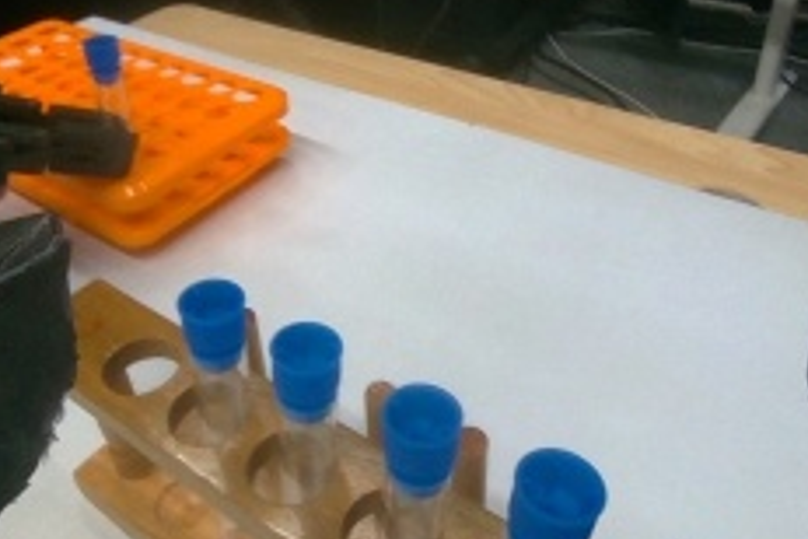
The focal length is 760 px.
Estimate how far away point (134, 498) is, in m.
0.266
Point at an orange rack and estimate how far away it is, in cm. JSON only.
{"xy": [208, 113], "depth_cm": 42.8}
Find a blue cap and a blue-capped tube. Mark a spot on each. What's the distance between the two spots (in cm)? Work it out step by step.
Blue cap: at (557, 505), depth: about 13.9 cm
Blue-capped tube: at (421, 411), depth: about 15.5 cm
Offset in the image plane: about 2.7 cm
Depth offset = 15.5 - 13.9 = 1.6 cm
Distance = sqrt(offset in the image plane^2 + depth offset^2) = sqrt(2.7^2 + 1.6^2) = 3.1 cm
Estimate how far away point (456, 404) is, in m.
0.152
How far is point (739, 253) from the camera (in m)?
0.366
